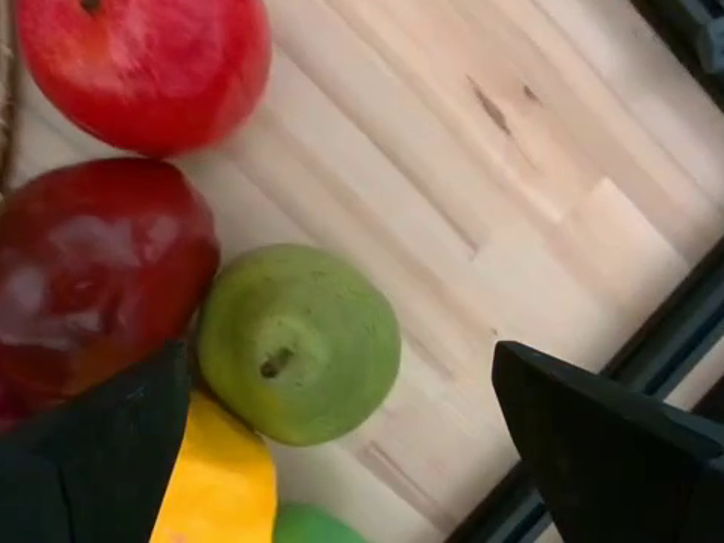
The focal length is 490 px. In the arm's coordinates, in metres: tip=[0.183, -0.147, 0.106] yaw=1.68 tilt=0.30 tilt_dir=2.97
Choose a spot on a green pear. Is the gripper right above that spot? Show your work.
Green pear: at (299, 346)
Spot straight below the gripper: (327, 327)
Error right in the picture ≈ -0.009 m
Error up in the picture ≈ -0.005 m
Picture right, in the arm's axes = (cos(yaw), sin(yaw)) = (cos(1.68), sin(1.68)) = (-0.109, 0.994)
Picture up, in the arm's axes = (-sin(yaw), cos(yaw)) = (-0.994, -0.109)
Move = error right × picture right + error up × picture up = -0.009 × (-0.109, 0.994) + (-0.005) × (-0.994, -0.109) = (0.006, -0.008) m
Target = tip + move = (0.183, -0.147) + (0.006, -0.008) = (0.189, -0.155) m
Length of the move = √(0.006² + (-0.008)²) = 0.010 m
Lined up (within 0.02 m)? 0.010 < 0.02, so yes
